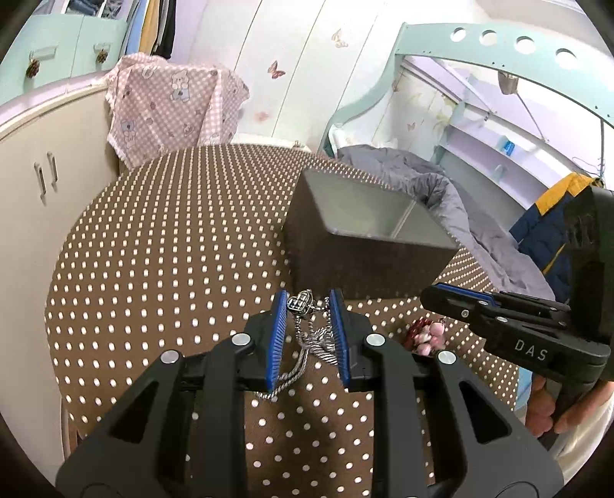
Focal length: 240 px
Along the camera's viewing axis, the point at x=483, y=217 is 112.5 centimeters out.
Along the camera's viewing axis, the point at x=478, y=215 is 114.2 centimeters out.
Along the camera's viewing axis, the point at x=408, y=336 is 17.0 centimeters out.
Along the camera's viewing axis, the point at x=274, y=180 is 32.2 centimeters out.
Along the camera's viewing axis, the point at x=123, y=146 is 71.9 centimeters out.
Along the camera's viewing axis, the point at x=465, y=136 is 162.1 centimeters out.
